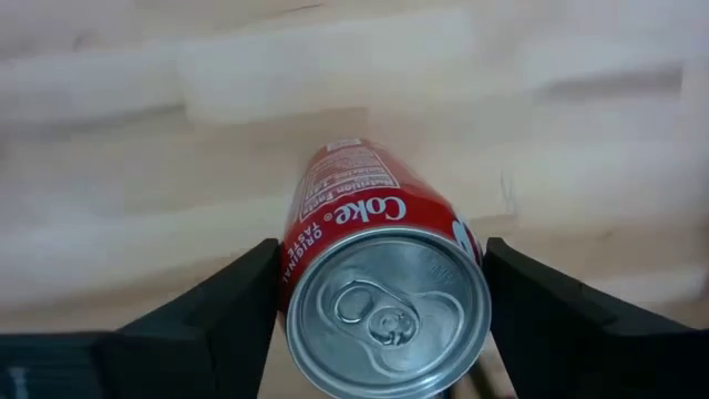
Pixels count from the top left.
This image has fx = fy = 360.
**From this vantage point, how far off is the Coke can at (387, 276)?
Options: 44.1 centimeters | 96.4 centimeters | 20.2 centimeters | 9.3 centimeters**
9.3 centimeters

